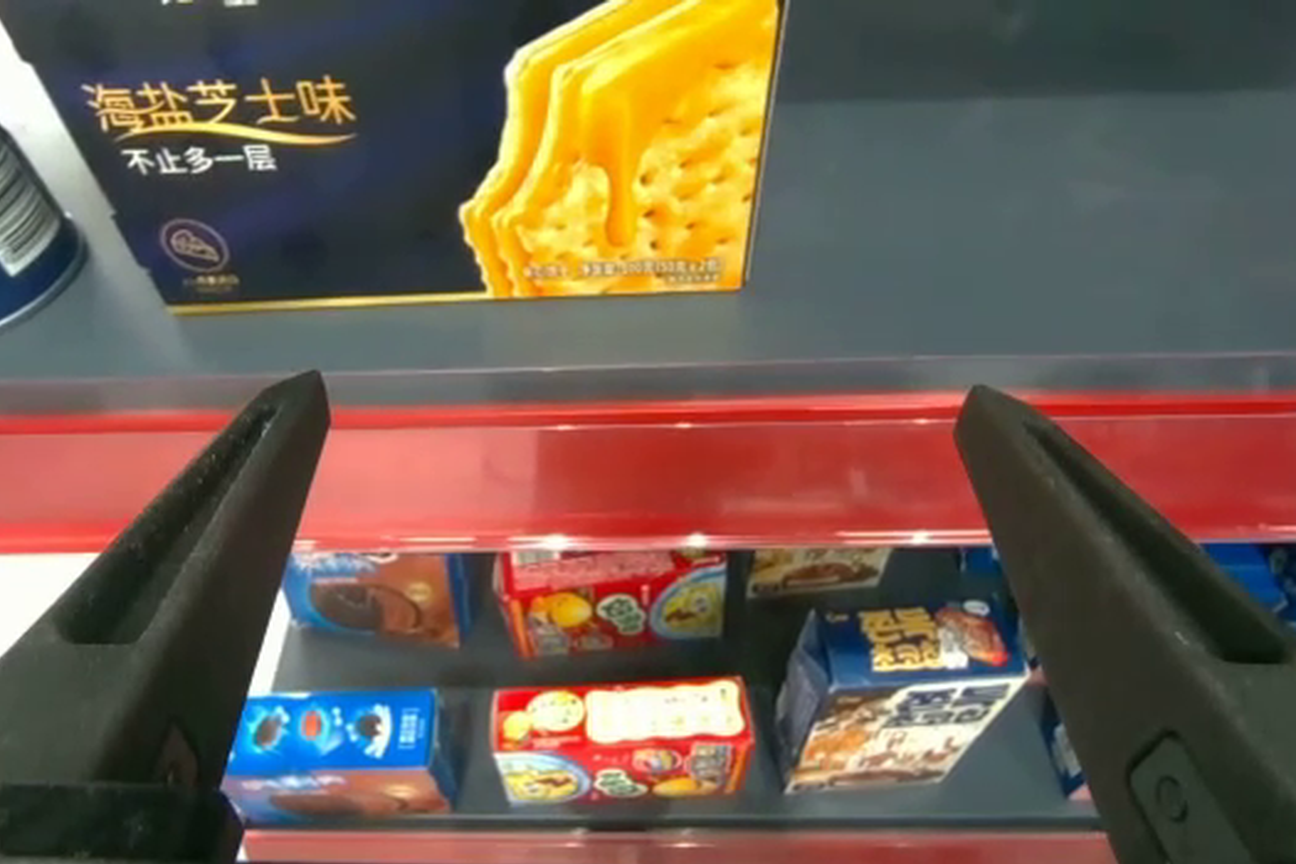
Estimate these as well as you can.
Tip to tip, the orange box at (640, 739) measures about 146 mm.
